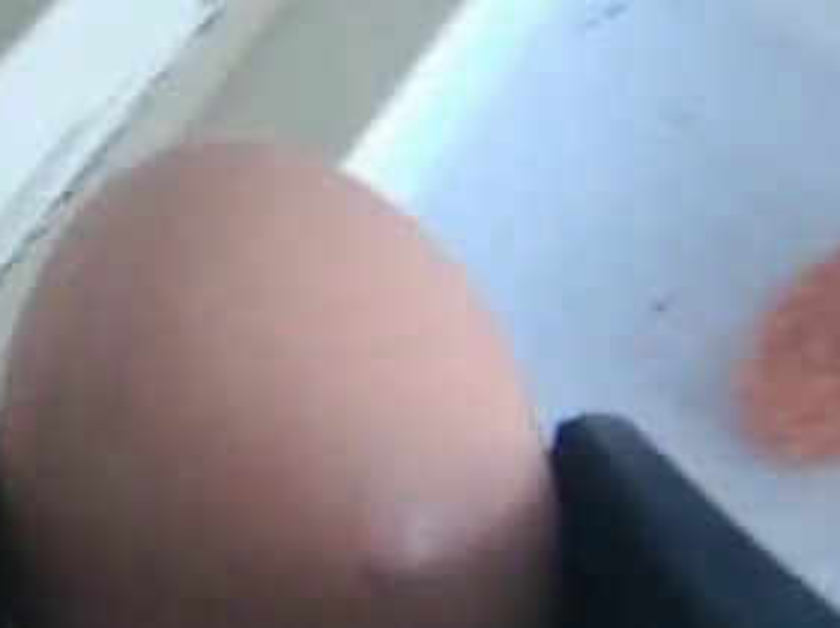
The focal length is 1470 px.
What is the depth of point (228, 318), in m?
0.101
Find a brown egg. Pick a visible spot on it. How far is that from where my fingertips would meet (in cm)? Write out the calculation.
Where the fingertips would meet: pixel (288, 525), depth: about 12.0 cm
Brown egg: pixel (270, 465), depth: about 9.6 cm
Forward = object depth - fingertip depth = 9.6 - 12.0 = -2.4 cm
Right of the fingertips: about -0.1 cm
Down from the fingertips: about -1.1 cm
Distance = sqrt(forward^2 + right^2 + down^2) = sqrt((-2.4)^2 + (-0.1)^2 + (-1.1)^2) = 2.6 cm
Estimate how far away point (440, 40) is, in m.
0.264
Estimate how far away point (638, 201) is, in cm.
34.7
